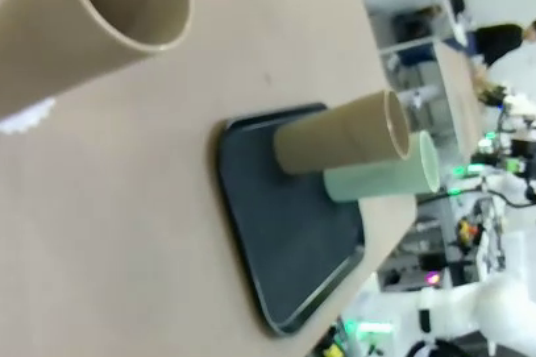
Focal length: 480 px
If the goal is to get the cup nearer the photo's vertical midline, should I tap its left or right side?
right

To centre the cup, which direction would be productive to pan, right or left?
right

